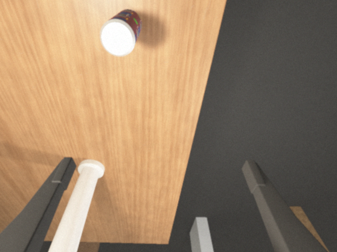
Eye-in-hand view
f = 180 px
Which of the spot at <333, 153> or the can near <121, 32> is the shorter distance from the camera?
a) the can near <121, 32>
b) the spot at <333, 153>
a
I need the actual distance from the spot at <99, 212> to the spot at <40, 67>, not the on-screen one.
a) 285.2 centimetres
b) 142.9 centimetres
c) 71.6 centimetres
c
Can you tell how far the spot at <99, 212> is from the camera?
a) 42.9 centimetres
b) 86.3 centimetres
b
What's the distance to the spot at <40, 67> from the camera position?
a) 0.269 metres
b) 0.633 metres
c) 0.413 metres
c
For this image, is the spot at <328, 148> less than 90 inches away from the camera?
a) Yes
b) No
a
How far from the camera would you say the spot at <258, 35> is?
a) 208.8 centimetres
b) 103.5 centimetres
b
